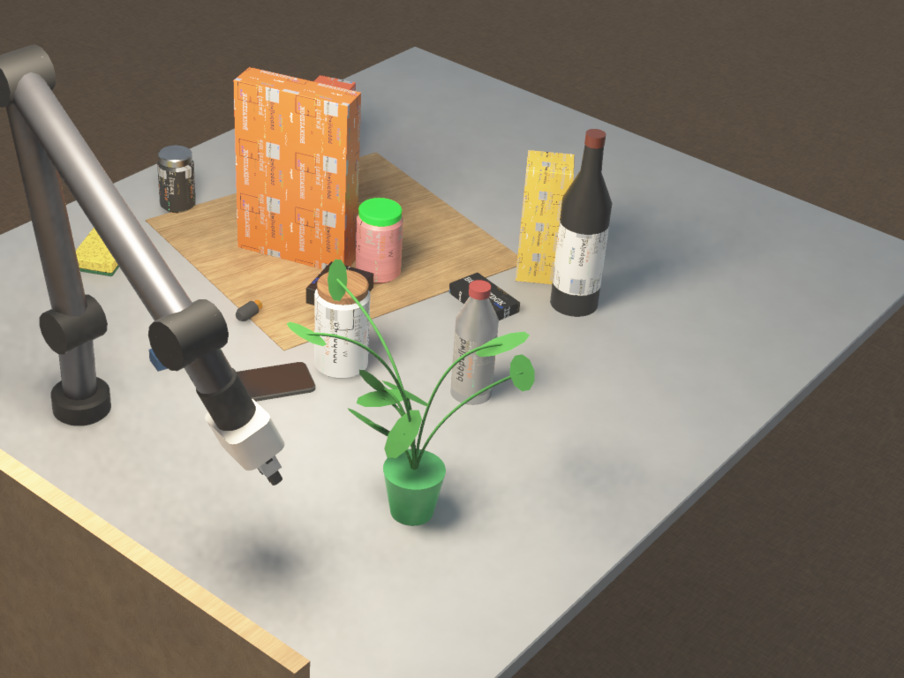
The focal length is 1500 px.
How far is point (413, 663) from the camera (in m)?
1.743
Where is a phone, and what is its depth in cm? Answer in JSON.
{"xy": [277, 380], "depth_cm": 215.6}
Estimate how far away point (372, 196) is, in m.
2.615
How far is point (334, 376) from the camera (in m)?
2.174
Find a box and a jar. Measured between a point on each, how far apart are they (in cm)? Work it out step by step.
Box: pixel (542, 214), depth ≈ 234.6 cm
Jar: pixel (176, 178), depth ≈ 248.6 cm
Difference in the image plane ≈ 60.2 cm
Depth difference = 248.6 − 234.6 = 14.0 cm
Distance = √(difference in the image plane² + depth difference²) = √(60.2² + 14.0²) = 61.8 cm
